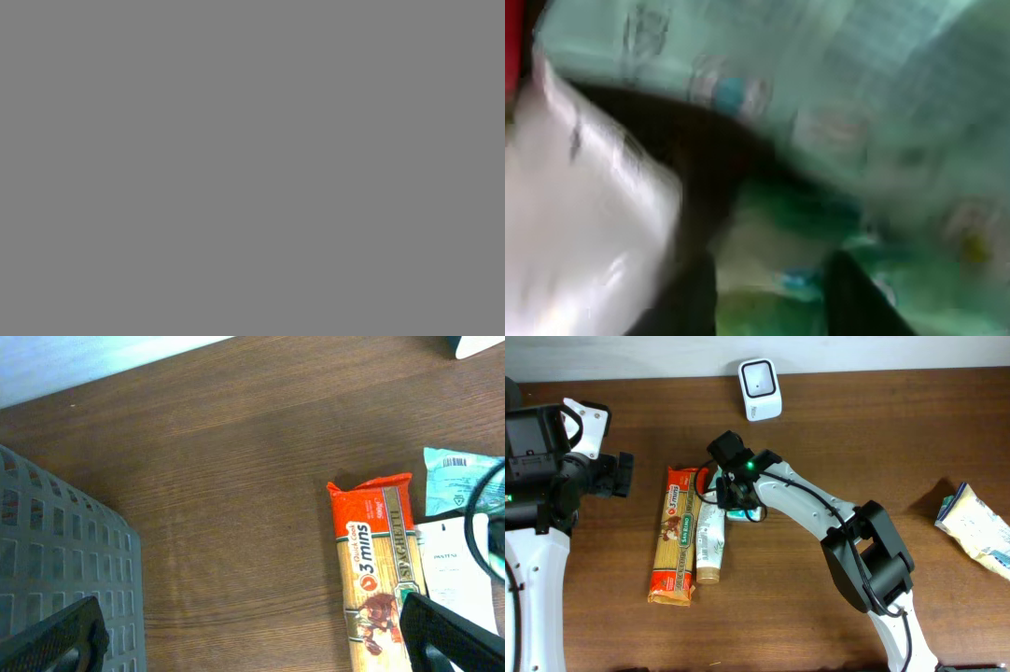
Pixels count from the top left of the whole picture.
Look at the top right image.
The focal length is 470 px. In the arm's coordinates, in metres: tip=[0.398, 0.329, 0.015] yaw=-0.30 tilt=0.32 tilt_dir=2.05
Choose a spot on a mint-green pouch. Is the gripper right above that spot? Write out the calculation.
Mint-green pouch: pixel (892, 19)
Where the gripper would land: (770, 277)
Offset right in the picture ~ 0.021 m
Offset up in the picture ~ 0.051 m
Picture right, in the arm's axes = (cos(yaw), sin(yaw)) = (cos(-0.30), sin(-0.30)) = (0.955, -0.296)
Picture up, in the arm's axes = (-sin(yaw), cos(yaw)) = (0.296, 0.955)
Move = offset right * picture right + offset up * picture up = 0.021 * (0.955, -0.296) + 0.051 * (0.296, 0.955) = (0.035, 0.042) m
Goal = tip + move = (0.398, 0.329) + (0.035, 0.042) = (0.433, 0.371) m
Distance to move = sqrt(0.035**2 + 0.042**2) = 0.055 m
Lined up (within 0.02 m)? 0.055 >= 0.02, so no
